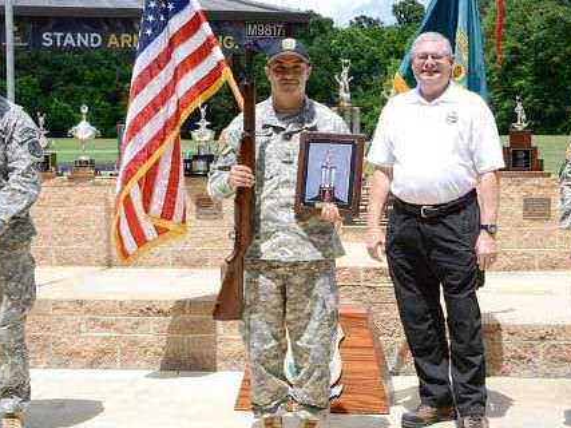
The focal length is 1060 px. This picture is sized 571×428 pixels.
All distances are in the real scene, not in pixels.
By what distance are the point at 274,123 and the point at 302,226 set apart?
0.45m

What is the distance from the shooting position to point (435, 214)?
4396 millimetres

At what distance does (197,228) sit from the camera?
35.3 feet

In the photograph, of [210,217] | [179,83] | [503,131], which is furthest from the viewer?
[503,131]

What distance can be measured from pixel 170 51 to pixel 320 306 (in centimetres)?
221

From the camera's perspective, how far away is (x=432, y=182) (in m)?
4.35

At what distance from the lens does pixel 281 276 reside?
4325 millimetres

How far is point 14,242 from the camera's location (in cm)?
449

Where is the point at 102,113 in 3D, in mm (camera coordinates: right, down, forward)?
(-8601, -4741, 49779)

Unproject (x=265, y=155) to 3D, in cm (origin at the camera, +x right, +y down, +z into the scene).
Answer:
(-8, -24, 438)

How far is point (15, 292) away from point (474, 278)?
1944mm

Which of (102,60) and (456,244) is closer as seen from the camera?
(456,244)

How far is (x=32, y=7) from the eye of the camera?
1699 centimetres

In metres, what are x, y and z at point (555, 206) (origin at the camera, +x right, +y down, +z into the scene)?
(2.78, -0.08, 10.82)

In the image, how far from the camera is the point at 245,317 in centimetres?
444

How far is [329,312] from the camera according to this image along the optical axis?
433 cm

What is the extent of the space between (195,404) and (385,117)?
1832 millimetres

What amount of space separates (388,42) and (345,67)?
50858 mm

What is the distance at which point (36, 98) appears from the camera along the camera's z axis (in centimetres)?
5021

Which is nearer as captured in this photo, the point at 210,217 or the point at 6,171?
the point at 6,171

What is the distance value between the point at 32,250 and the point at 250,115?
7.06m

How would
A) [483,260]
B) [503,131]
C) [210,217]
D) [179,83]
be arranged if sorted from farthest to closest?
[503,131]
[210,217]
[179,83]
[483,260]
